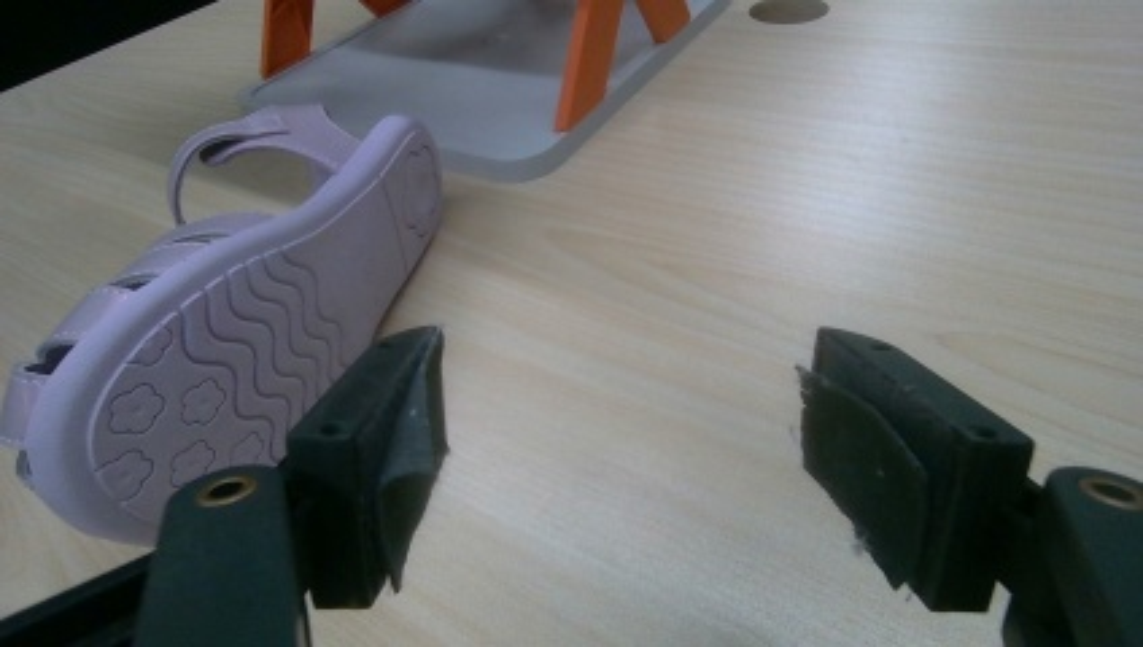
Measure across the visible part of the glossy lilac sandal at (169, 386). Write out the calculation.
Real size ≈ 13.8 cm
Edges: (68, 521), (355, 139)
Size in the image = √((355 - 68)² + (521 - 139)²) = 478 px
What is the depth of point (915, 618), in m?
0.132
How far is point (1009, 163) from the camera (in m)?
0.238
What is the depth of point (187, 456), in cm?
13.6
